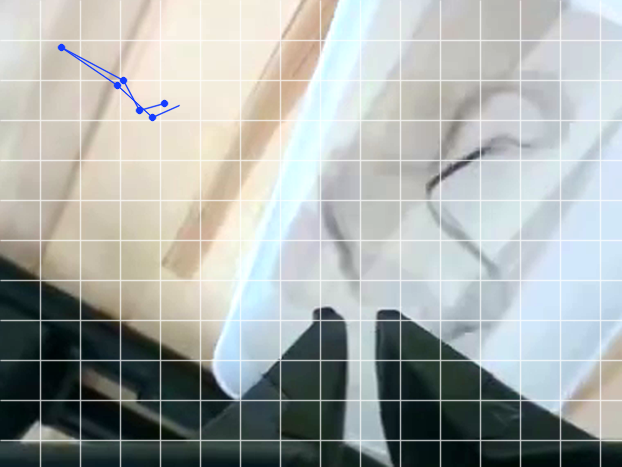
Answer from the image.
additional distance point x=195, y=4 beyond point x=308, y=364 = 13 cm
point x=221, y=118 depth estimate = 23 cm
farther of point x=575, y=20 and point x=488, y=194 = Point x=488, y=194
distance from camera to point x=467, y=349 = 26 cm
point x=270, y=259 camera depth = 25 cm
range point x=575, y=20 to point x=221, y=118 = 14 cm
